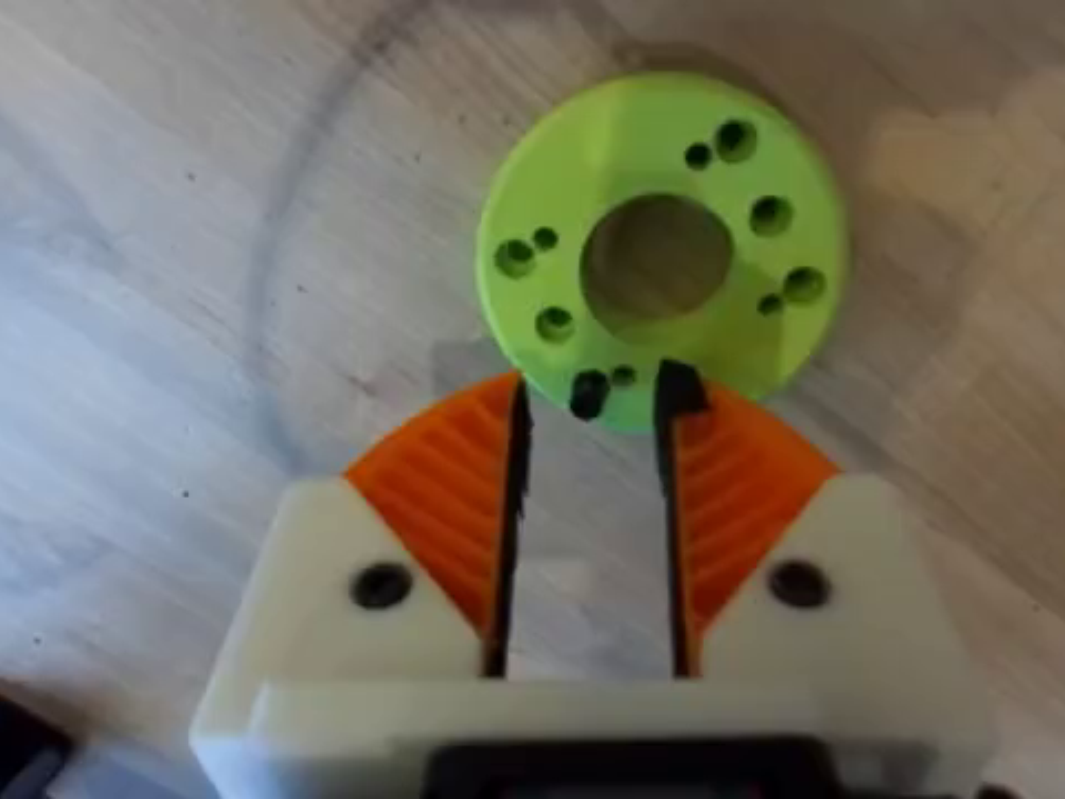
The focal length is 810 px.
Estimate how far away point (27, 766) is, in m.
0.29
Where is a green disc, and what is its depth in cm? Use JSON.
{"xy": [662, 134], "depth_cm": 18.7}
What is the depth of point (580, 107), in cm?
18.8
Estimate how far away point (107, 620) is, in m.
0.28
